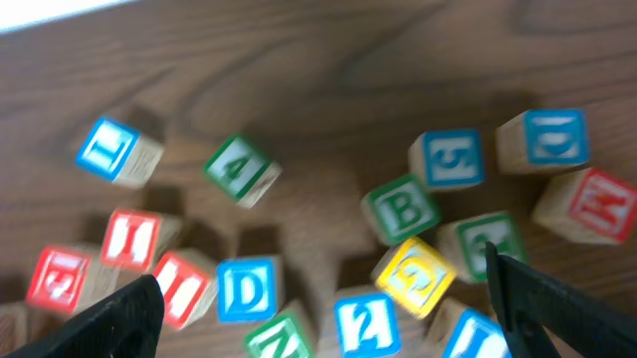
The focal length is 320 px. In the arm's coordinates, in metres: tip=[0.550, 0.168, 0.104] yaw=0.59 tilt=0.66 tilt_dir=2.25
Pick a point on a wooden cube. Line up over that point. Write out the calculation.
Wooden cube: at (584, 209)
Where the gripper would land: (327, 274)
Offset right in the image ≈ 0.135 m
Offset up in the image ≈ 0.036 m
Image right, in the arm's axes = (cos(yaw), sin(yaw)) = (cos(0.59), sin(0.59)) = (0.831, 0.556)
Image up, in the arm's axes = (-sin(yaw), cos(yaw)) = (-0.556, 0.831)
Move = offset right · image right + offset up · image up = 0.135 · (0.831, 0.556) + 0.036 · (-0.556, 0.831) = (0.092, 0.105) m
Goal = tip + move = (0.550, 0.168) + (0.092, 0.105) = (0.642, 0.273) m
Distance to move = √(0.092² + 0.105²) = 0.140 m
Lined up already (within 0.02 m)? 0.140 ≥ 0.02, so no
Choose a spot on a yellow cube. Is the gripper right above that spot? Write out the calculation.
Yellow cube: at (414, 273)
Where the gripper would land: (327, 274)
Offset right in the image ≈ 0.045 m
Offset up in the image ≈ 0.003 m
Image right, in the arm's axes = (cos(yaw), sin(yaw)) = (cos(0.59), sin(0.59)) = (0.831, 0.556)
Image up, in the arm's axes = (-sin(yaw), cos(yaw)) = (-0.556, 0.831)
Move = offset right · image right + offset up · image up = 0.045 · (0.831, 0.556) + 0.003 · (-0.556, 0.831) = (0.036, 0.028) m
Goal = tip + move = (0.550, 0.168) + (0.036, 0.028) = (0.586, 0.196) m
Distance to move = √(0.036² + 0.028²) = 0.046 m
Lined up (within 0.02 m)? 0.046 ≥ 0.02, so no
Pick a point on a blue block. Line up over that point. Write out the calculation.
Blue block: at (249, 304)
Where the gripper would land: (327, 274)
Offset right in the image ≈ -0.039 m
Offset up in the image ≈ -0.014 m
Image right, in the arm's axes = (cos(yaw), sin(yaw)) = (cos(0.59), sin(0.59)) = (0.831, 0.556)
Image up, in the arm's axes = (-sin(yaw), cos(yaw)) = (-0.556, 0.831)
Move = offset right · image right + offset up · image up = -0.039 · (0.831, 0.556) + (-0.014) · (-0.556, 0.831) = (-0.025, -0.033) m
Goal = tip + move = (0.550, 0.168) + (-0.025, -0.033) = (0.525, 0.135) m
Distance to move = √((-0.025)² + (-0.033)²) = 0.041 m
Lined up already (within 0.02 m)? 0.041 ≥ 0.02, so no
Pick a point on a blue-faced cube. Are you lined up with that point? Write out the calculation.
Blue-faced cube: at (120, 154)
Where the gripper would land: (327, 274)
Offset right in the image ≈ -0.120 m
Offset up in the image ≈ 0.068 m
Image right, in the arm's axes = (cos(yaw), sin(yaw)) = (cos(0.59), sin(0.59)) = (0.831, 0.556)
Image up, in the arm's axes = (-sin(yaw), cos(yaw)) = (-0.556, 0.831)
Move = offset right · image right + offset up · image up = -0.120 · (0.831, 0.556) + 0.068 · (-0.556, 0.831) = (-0.138, -0.010) m
Goal = tip + move = (0.550, 0.168) + (-0.138, -0.010) = (0.412, 0.158) m
Distance to move = √((-0.138)² + (-0.010)²) = 0.138 m
Lined up (within 0.02 m)? 0.138 ≥ 0.02, so no
